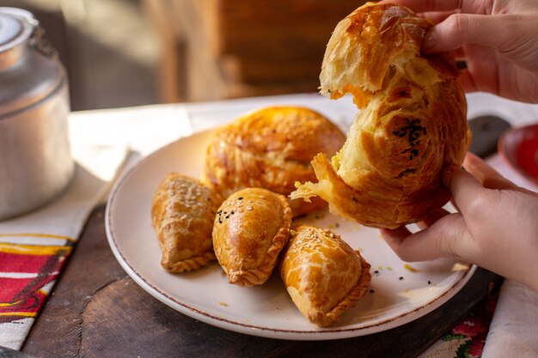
Length of the white ceramic plate at (271, 297) (longest side)?
Answer: 24.4 cm
How wide is the small triangular pastry at (323, 274), so I know how far to open the claw?
Answer: 5.4 cm
How far away from the viewer does the white ceramic plate at (271, 297) sit?
Answer: 62.4 cm
Which is farther away in this picture, the golden brown pastry at (271, 151) or the small triangular pastry at (323, 274)?
Answer: The golden brown pastry
Before I do anything, I need to know how wide the golden brown pastry at (271, 151) is.
Answer: 12.0 cm
